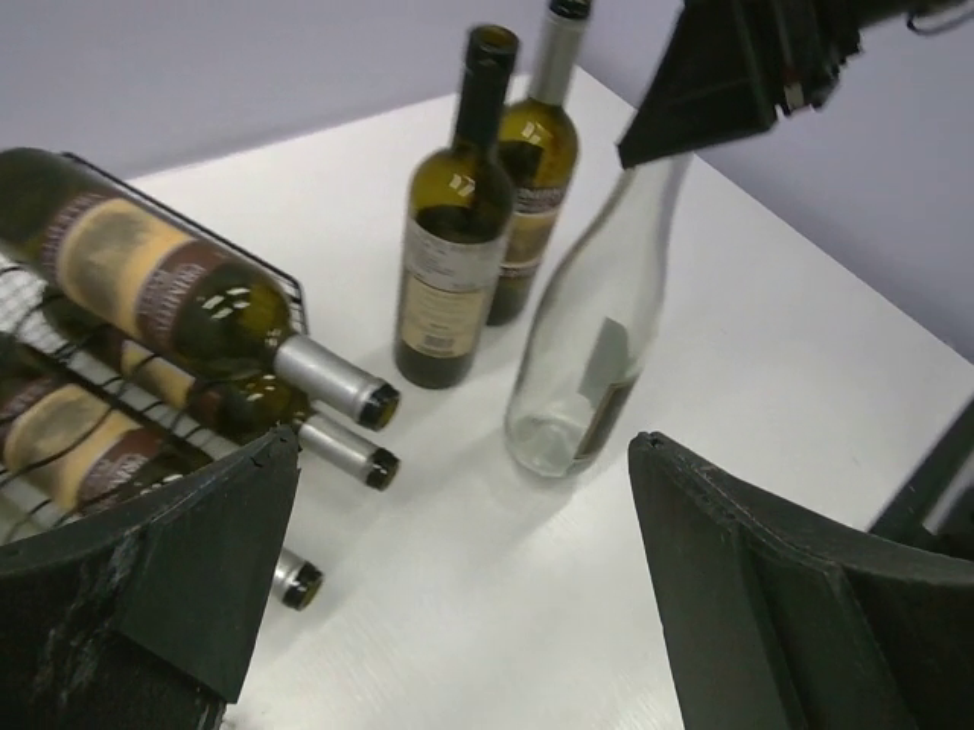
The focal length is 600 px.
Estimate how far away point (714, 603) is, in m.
0.097
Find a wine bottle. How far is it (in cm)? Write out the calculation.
Pixel: (238, 409)
Opposite edges: (53, 329), (397, 466)
Size in the image = √((397 − 53)² + (466 − 329)²) = 370 px
Actual size ≈ 27.7 cm
Distance = focal length × actual size ÷ size in the image = 600 × 27.7 ÷ 370 = 44.9 cm
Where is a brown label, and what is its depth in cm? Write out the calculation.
Pixel: (119, 259)
Opposite edges: (94, 313), (153, 214)
Size in the image = √((153 − 94)² + (313 − 214)²) = 115 px
Actual size ≈ 6.7 cm
Distance = focal length × actual size ÷ size in the image = 600 × 6.7 ÷ 115 = 35.0 cm
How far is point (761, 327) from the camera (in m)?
0.654
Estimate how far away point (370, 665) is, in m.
0.395
